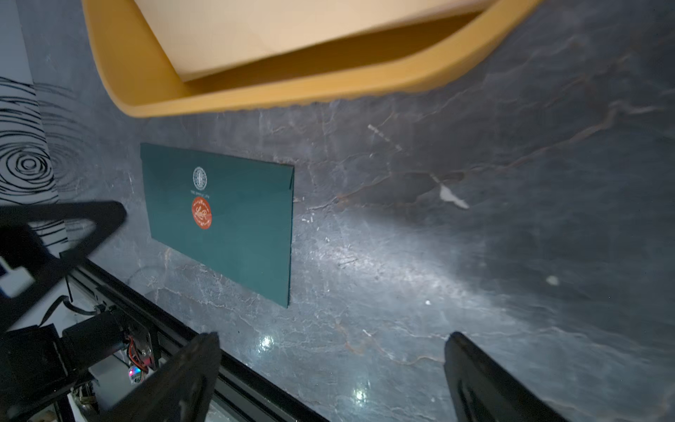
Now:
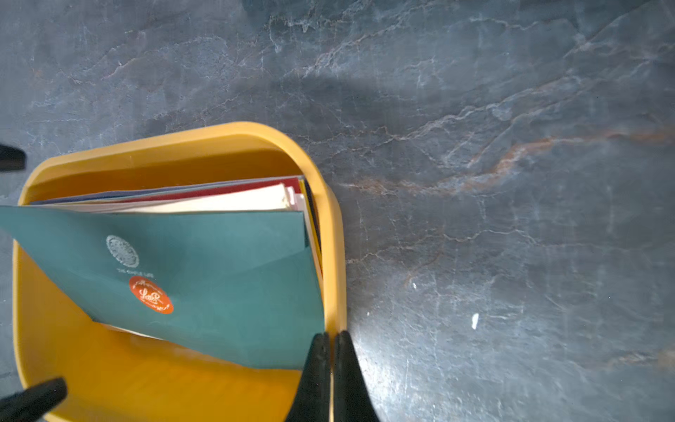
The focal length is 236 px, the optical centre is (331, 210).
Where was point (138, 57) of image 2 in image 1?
out of view
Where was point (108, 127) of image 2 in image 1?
out of view
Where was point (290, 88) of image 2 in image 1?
out of view
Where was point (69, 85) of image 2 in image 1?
out of view
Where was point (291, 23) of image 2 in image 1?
out of view
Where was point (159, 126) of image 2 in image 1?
out of view
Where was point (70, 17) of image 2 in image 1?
out of view
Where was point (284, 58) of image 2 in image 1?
out of view
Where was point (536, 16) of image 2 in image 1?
out of view
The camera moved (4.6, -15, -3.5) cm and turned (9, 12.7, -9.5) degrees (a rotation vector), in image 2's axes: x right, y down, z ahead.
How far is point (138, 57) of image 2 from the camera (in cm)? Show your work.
Same point in image 1: out of view, so can't triangulate
Estimated depth ~ 23.2 cm
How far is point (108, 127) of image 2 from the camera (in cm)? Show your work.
Same point in image 1: out of view, so can't triangulate
Estimated depth ~ 24.3 cm
